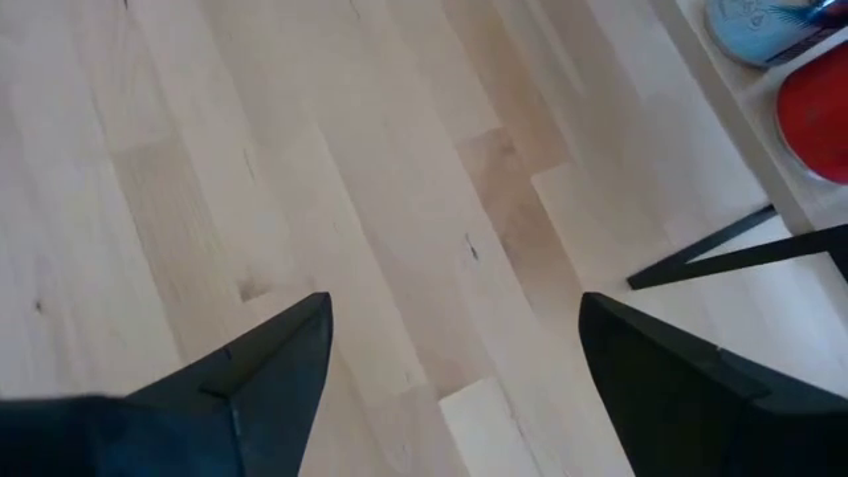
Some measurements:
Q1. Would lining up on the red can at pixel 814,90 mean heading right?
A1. yes

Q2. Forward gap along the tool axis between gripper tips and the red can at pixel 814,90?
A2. About 0.111 m, forward only.

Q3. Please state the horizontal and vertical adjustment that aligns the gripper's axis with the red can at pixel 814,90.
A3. Shift 0.167 m to the right and 0.051 m up.

